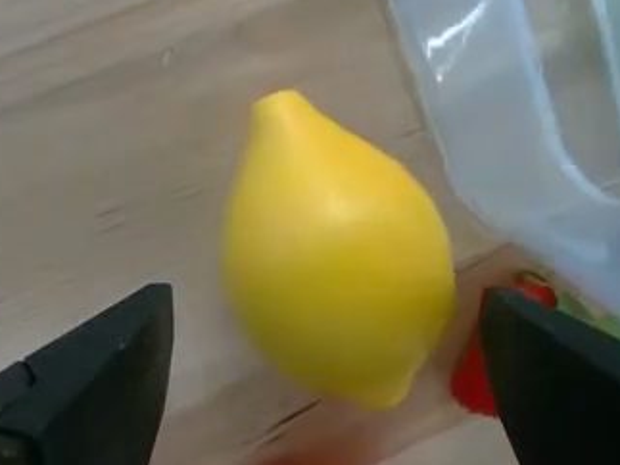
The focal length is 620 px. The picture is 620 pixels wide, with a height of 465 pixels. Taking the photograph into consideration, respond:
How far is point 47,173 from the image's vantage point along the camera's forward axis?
122 millimetres

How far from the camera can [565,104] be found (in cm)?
15.2

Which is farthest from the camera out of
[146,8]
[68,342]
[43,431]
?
[146,8]

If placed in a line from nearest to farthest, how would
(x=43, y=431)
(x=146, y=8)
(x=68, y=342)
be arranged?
(x=43, y=431), (x=68, y=342), (x=146, y=8)

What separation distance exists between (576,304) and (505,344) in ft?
0.24

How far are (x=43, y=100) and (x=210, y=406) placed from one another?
0.251 feet

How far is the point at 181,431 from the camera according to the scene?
144 millimetres

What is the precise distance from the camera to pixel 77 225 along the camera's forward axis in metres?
0.13

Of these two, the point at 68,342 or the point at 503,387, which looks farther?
the point at 503,387

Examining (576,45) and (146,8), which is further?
(576,45)

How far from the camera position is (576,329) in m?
0.09

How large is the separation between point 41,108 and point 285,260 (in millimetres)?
58

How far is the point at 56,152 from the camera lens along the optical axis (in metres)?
0.12

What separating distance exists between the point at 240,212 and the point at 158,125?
3.0 centimetres

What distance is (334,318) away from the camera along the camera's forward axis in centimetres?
10.6

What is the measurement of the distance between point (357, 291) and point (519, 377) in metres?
0.03

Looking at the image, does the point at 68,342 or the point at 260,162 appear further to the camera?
the point at 260,162

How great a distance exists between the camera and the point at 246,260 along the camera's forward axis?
0.360ft

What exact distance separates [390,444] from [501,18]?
10.7 centimetres

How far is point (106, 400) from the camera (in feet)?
0.24

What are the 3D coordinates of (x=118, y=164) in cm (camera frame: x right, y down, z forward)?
(-3.9, -1.4, 12.6)

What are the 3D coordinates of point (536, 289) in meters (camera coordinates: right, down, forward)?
(0.057, 0.014, 0.159)

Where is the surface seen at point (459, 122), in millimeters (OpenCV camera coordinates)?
(35, -26, 145)
